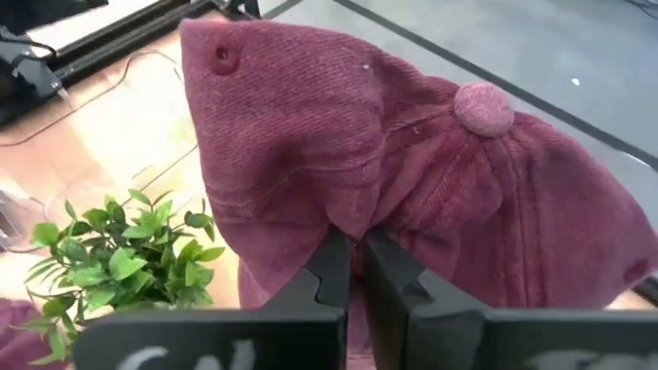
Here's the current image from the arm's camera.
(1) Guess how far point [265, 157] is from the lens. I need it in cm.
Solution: 8.5 cm
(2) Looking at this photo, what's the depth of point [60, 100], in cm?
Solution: 54.8 cm
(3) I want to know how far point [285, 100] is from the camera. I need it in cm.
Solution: 8.3 cm
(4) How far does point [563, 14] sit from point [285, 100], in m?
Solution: 2.651 m
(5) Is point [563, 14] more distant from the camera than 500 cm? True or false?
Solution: false
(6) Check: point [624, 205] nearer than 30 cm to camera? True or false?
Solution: true
